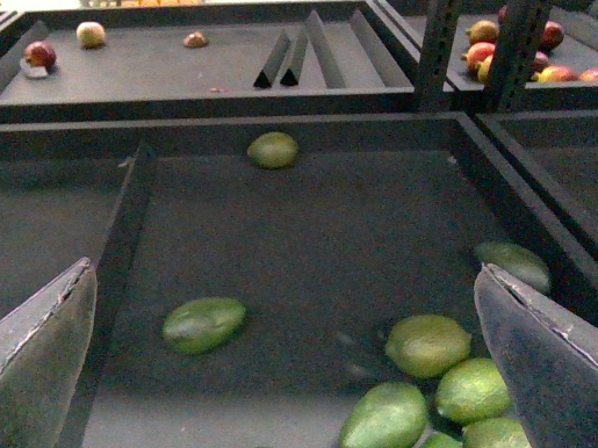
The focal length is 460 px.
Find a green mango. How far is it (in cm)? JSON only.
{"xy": [203, 324], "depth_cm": 52.9}
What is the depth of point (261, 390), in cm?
50.0
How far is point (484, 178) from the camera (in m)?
0.771
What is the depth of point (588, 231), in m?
0.596
